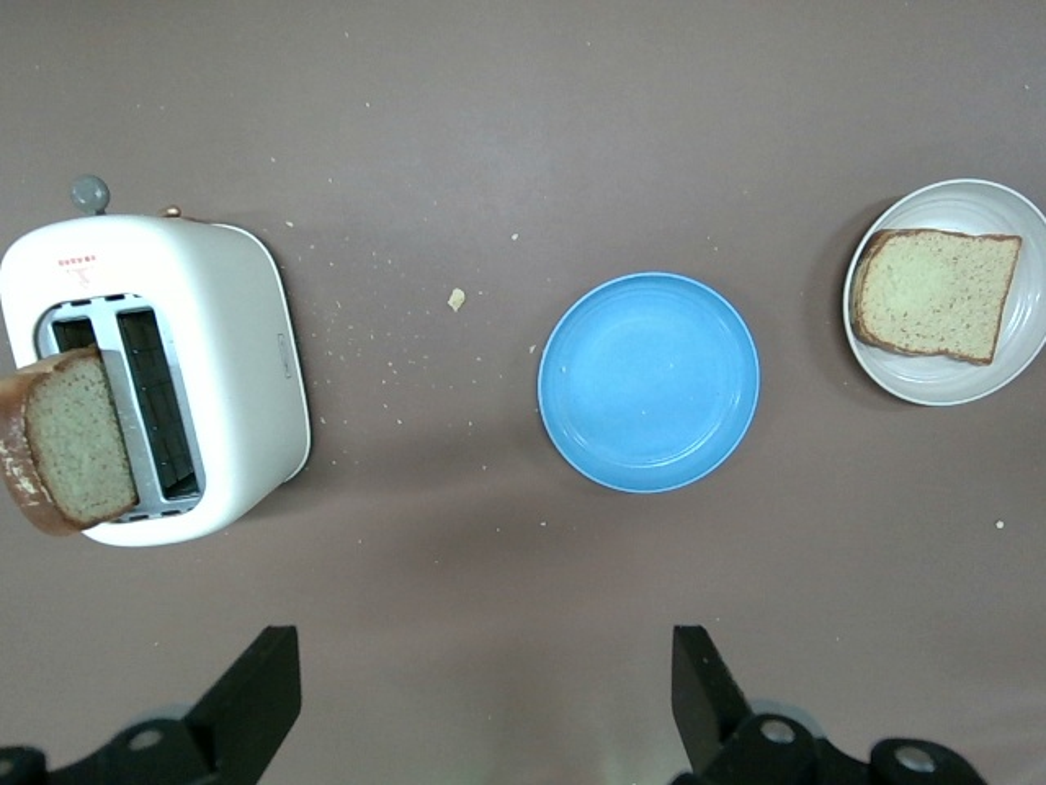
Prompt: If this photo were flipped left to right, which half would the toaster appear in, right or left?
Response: right

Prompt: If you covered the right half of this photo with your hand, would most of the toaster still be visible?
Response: yes

